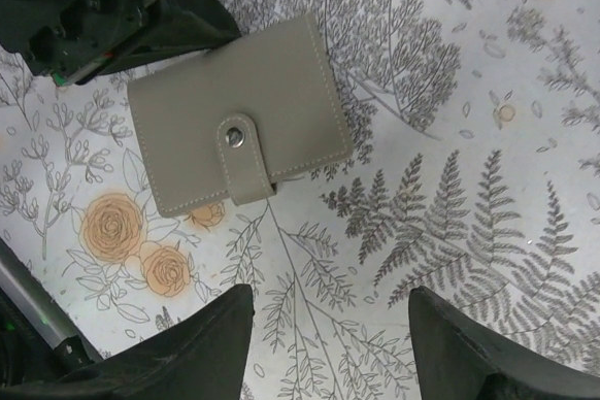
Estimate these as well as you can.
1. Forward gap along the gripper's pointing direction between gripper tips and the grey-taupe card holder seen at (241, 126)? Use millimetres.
around 100 millimetres
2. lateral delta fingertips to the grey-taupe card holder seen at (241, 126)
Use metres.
0.043 metres left
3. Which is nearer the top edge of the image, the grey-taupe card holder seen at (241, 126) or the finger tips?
the grey-taupe card holder seen at (241, 126)
